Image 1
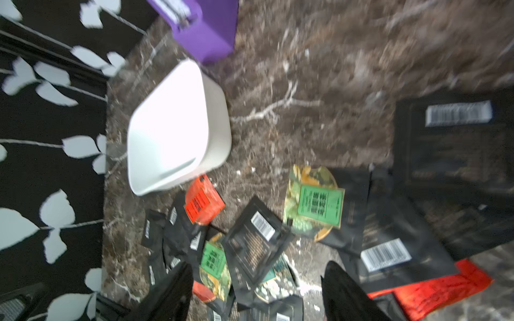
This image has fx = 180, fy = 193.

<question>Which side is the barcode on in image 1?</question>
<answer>right</answer>
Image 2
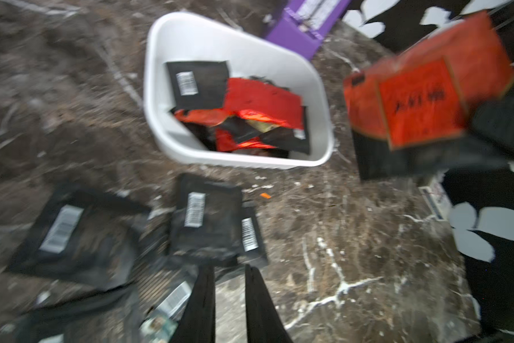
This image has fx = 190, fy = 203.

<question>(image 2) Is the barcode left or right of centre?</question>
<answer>left</answer>
